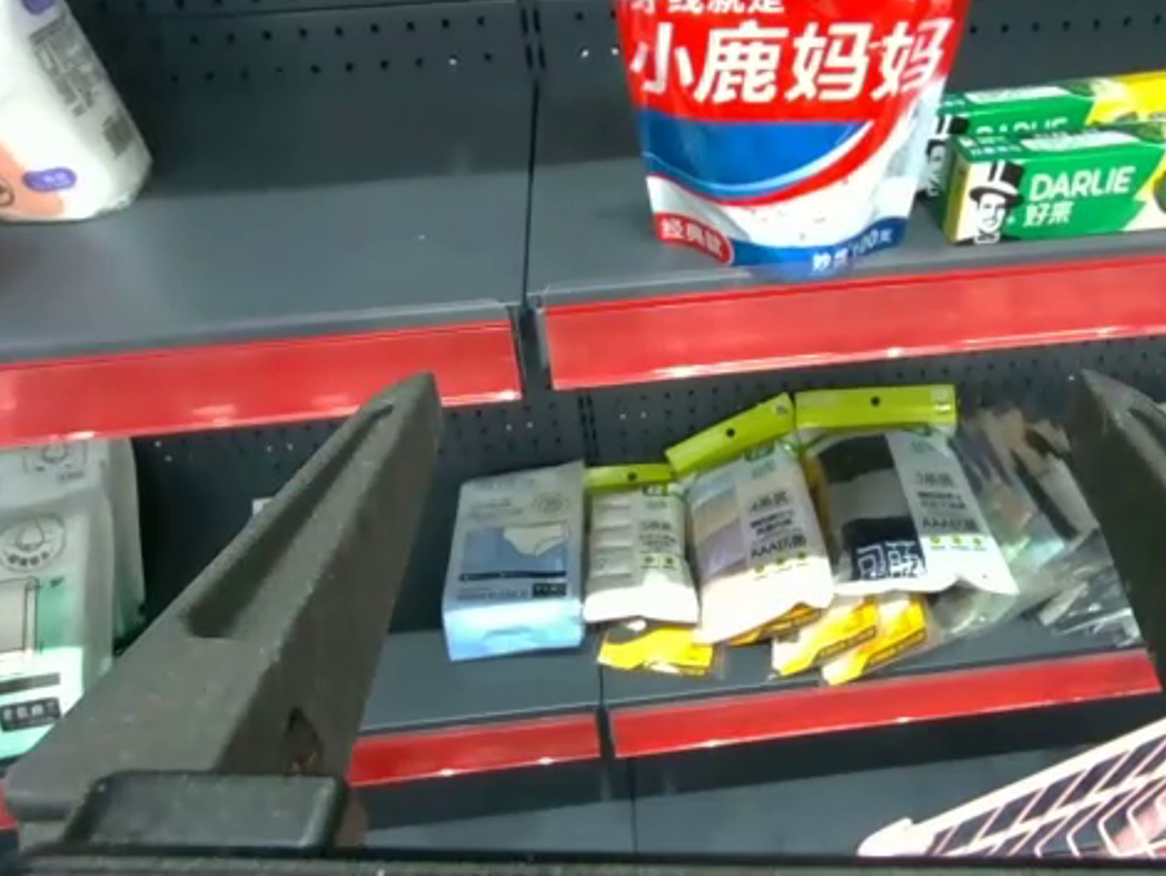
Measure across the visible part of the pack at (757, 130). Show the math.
Physical span: about 12.5 cm
Opposite edges: (638, 130), (931, 130)
Span in pixels = 931 - 638 = 293 px
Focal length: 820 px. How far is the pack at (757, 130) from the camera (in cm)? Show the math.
Distance from the camera = focal length * physical span / span in pixels = 820 * 12.5 / 293 = 35.0 cm
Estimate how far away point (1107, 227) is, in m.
0.403
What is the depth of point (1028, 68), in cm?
60.5
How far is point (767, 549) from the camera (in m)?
0.707
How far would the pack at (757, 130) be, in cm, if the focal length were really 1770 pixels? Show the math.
Distance from the camera = focal length * physical span / span in pixels = 1770 * 12.5 / 293 = 75.5 cm
